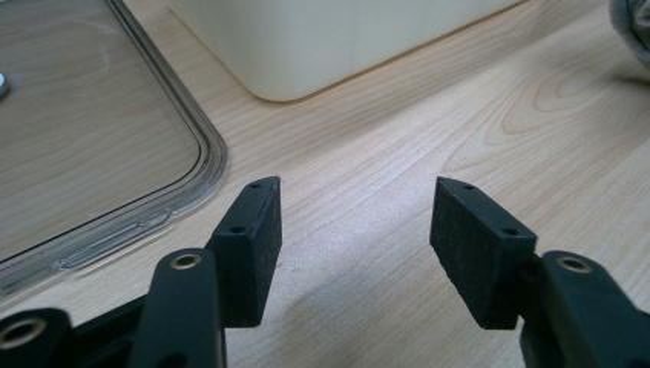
- nearer the camera? the point at (390,98) or the point at (500,304)
- The point at (500,304).
- Estimate depth: the point at (535,270).
- 6.8 cm.
- How much farther than the point at (610,319) is the point at (256,246) from the camera?
- 2.2 cm.
- How much distance separates the camera from the wooden table seen at (430,138)?
- 17.1 cm.
- Is the point at (244,181) farther from the camera than the point at (344,97), or is it the other way around?
- The point at (344,97).
- Find the real distance, not the image one, between the point at (535,270) and the wooden table seen at (430,138).
- 11.2 cm.
